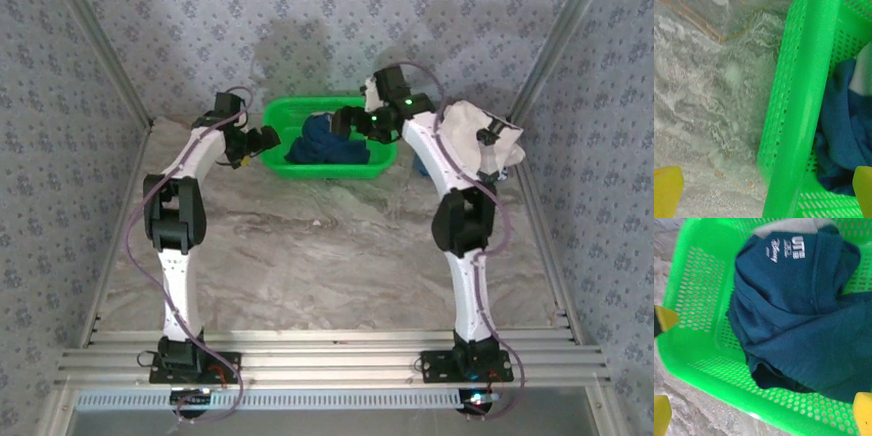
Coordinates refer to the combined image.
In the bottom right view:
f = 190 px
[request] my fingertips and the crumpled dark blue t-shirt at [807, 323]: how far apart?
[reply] Around 12.1cm, I'd say.
